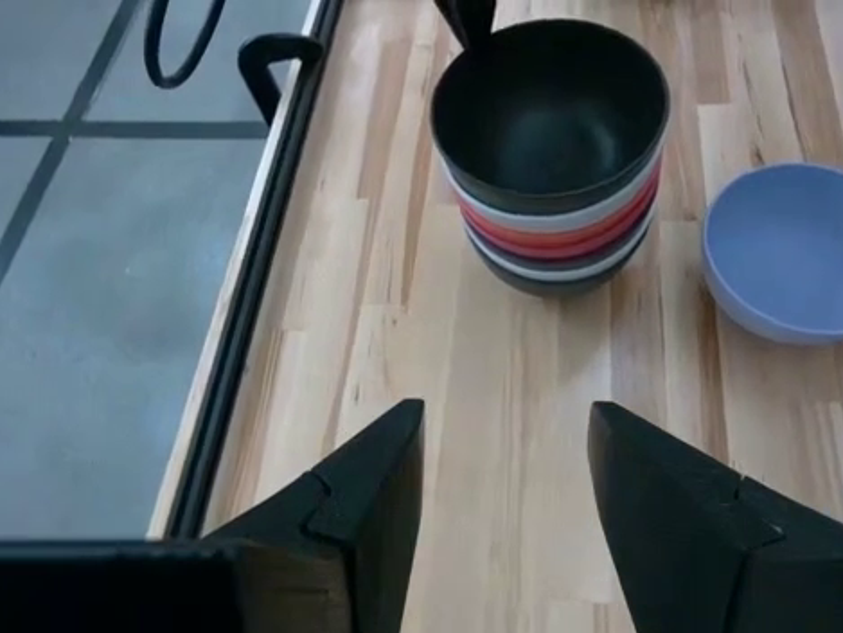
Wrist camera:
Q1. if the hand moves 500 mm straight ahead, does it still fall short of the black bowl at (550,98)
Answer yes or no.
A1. no

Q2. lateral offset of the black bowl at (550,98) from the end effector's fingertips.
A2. right: 2.0 in

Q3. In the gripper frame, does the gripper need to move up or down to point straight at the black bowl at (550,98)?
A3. up

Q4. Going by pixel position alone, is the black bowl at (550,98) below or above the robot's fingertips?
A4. above

